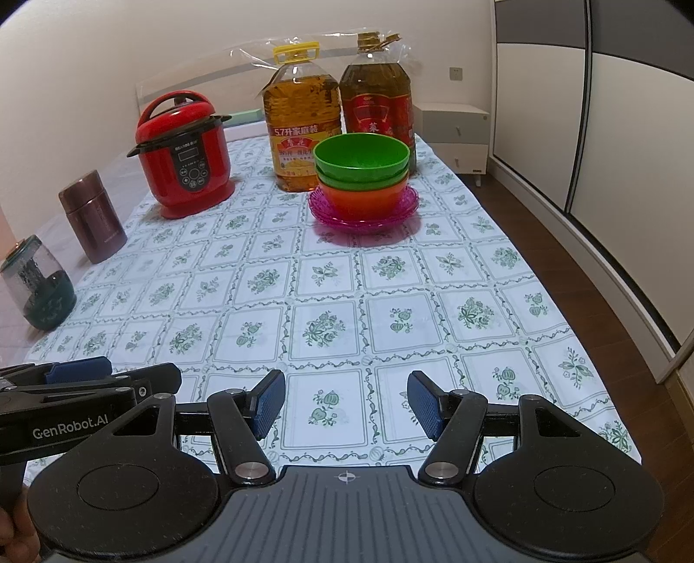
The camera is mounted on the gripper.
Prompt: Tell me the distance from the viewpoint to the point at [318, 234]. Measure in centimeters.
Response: 52.5

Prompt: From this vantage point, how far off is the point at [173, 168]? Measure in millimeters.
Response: 582

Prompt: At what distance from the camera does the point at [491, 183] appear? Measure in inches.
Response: 72.2

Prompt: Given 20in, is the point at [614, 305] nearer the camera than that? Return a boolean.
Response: false

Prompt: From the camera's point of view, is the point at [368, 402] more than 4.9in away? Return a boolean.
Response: true

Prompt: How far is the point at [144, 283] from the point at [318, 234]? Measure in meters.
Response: 0.314

